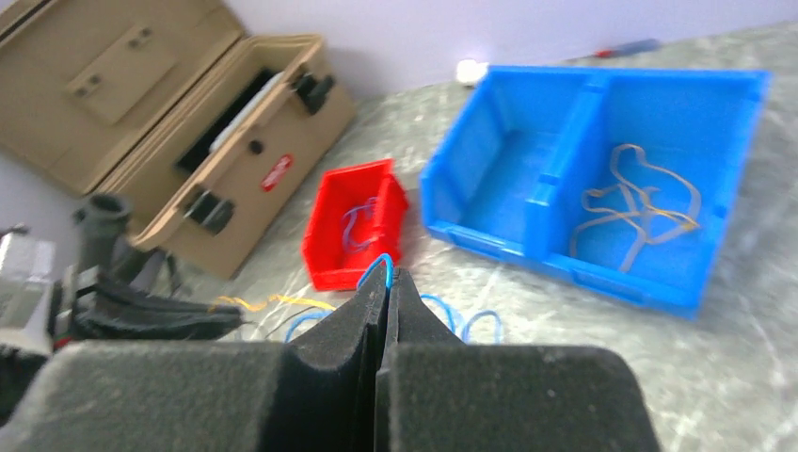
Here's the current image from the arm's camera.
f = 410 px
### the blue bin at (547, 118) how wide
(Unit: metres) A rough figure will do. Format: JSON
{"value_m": 0.30}

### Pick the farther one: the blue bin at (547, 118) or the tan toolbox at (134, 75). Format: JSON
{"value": "tan toolbox"}

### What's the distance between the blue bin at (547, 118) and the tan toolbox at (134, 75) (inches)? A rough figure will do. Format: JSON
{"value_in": 28}

